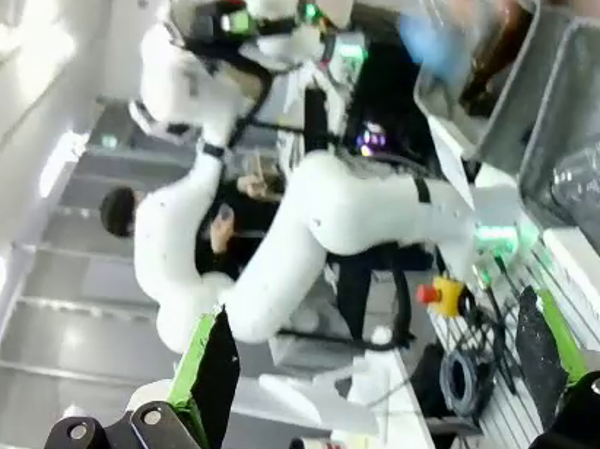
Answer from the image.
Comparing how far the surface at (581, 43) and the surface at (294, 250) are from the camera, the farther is the surface at (294, 250).
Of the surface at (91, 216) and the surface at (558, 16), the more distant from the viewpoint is the surface at (91, 216).
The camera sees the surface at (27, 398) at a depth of 272cm.
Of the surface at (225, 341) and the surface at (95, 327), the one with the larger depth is the surface at (95, 327).
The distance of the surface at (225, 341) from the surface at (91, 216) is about 433cm.
